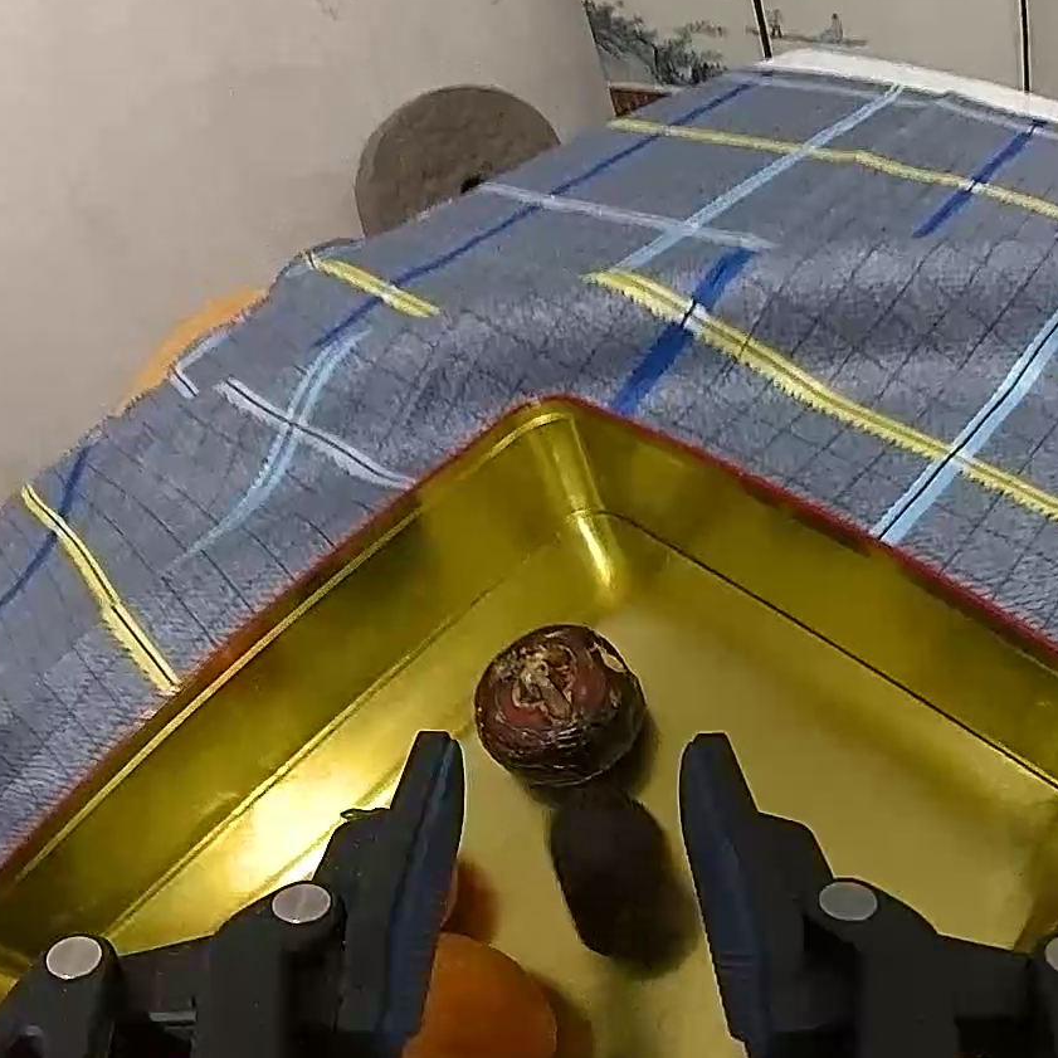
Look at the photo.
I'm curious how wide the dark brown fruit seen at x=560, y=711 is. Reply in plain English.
roughly 37 mm
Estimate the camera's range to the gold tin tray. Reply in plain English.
That's 157 mm.
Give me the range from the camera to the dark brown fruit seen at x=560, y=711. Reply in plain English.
Somewhere near 168 mm.
